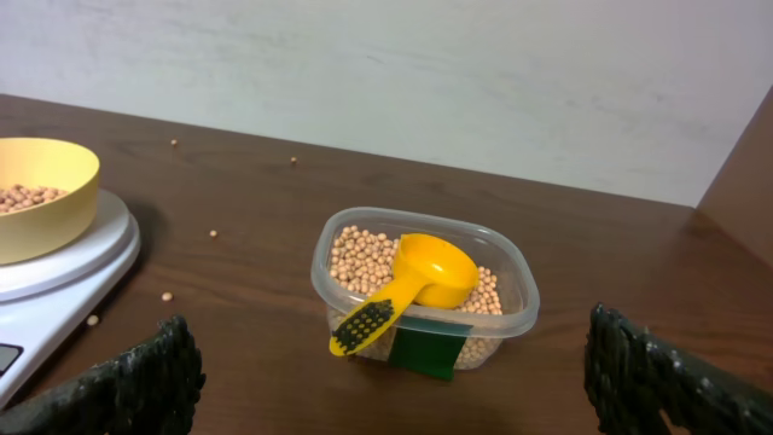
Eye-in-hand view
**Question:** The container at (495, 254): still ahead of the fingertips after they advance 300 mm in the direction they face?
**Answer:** No

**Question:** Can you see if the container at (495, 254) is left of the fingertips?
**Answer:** No

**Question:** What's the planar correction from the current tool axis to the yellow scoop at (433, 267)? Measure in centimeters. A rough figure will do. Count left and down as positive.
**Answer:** (-4, 8)

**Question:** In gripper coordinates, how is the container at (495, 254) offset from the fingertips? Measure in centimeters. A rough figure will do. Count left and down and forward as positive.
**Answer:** (-9, 9, 21)

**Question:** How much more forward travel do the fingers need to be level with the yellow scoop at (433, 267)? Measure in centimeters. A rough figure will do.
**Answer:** 18

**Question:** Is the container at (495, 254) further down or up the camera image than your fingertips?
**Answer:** Up

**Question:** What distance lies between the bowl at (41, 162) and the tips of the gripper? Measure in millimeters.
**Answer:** 356

